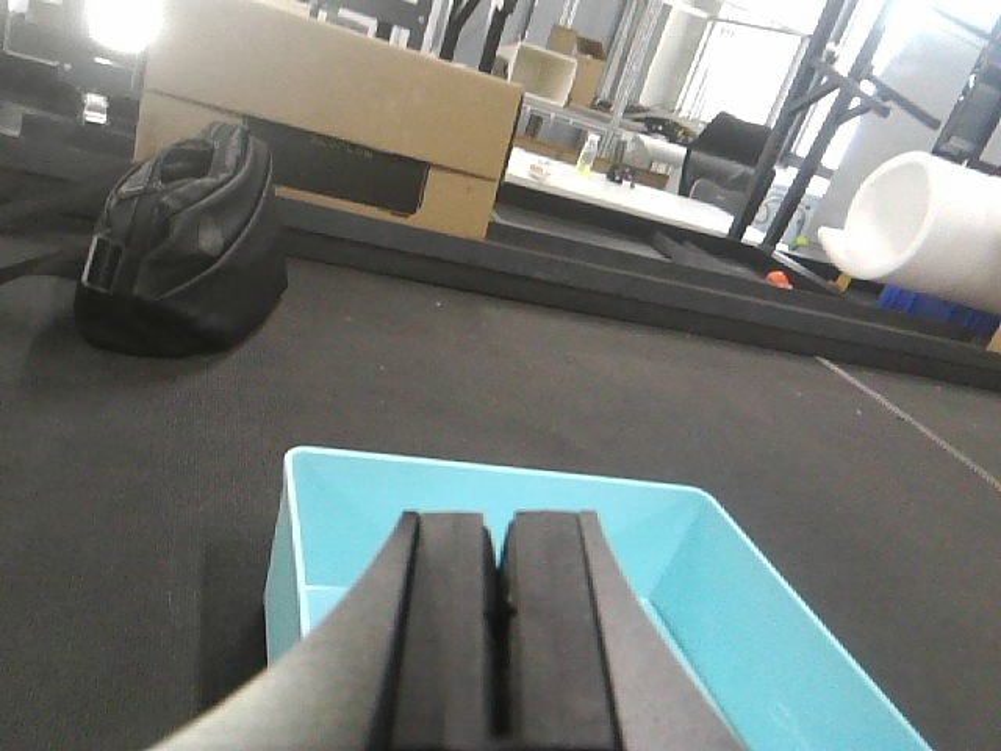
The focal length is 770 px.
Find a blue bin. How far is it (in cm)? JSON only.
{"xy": [782, 628], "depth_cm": 48.6}
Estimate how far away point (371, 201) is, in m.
1.103
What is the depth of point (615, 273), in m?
1.257
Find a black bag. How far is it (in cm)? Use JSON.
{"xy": [180, 235], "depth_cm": 68.2}
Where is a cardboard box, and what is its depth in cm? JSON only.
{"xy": [330, 110], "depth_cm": 103.2}
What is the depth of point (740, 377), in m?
1.211
